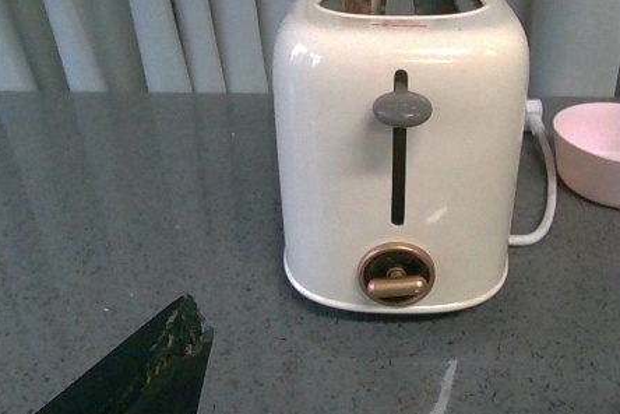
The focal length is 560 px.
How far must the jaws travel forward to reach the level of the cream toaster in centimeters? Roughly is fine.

14 cm.

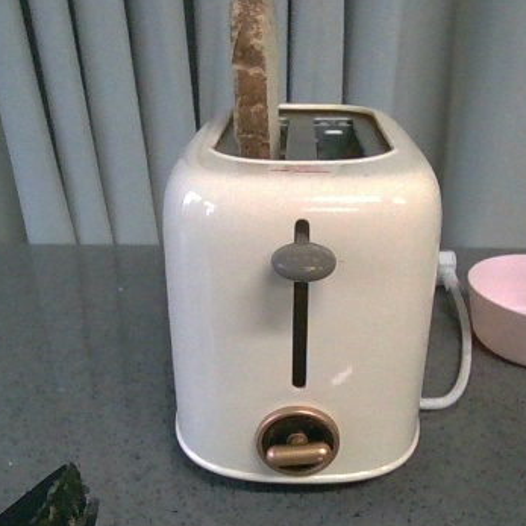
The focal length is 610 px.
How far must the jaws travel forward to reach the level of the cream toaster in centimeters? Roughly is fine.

14 cm.

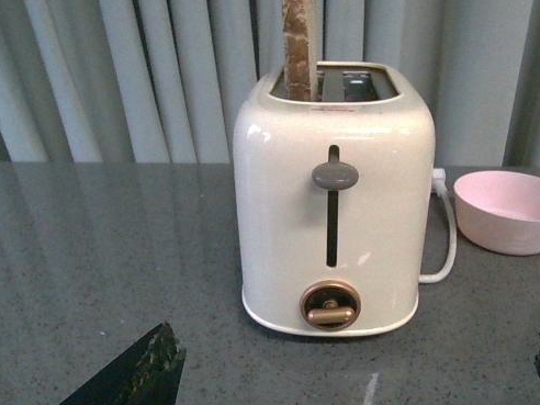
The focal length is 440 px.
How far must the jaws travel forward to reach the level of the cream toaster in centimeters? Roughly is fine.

14 cm.

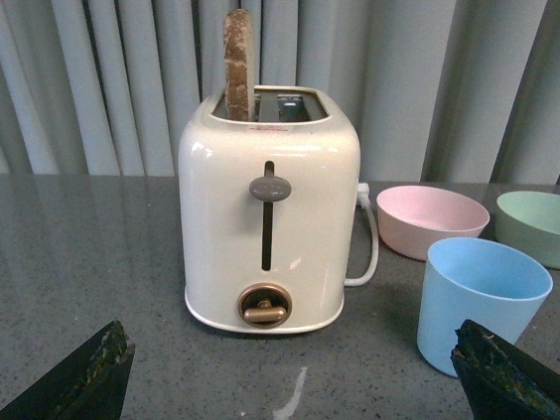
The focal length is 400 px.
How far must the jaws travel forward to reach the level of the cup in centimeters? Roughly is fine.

17 cm.

